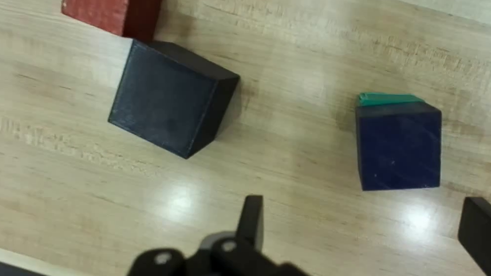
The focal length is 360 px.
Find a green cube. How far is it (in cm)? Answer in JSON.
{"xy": [387, 98], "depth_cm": 28.8}
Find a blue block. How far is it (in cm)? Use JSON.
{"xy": [400, 149], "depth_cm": 23.8}
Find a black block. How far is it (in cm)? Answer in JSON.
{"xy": [163, 95], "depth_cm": 25.9}
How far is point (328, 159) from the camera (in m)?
0.332
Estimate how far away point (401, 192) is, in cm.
33.5
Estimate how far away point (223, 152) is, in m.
0.339
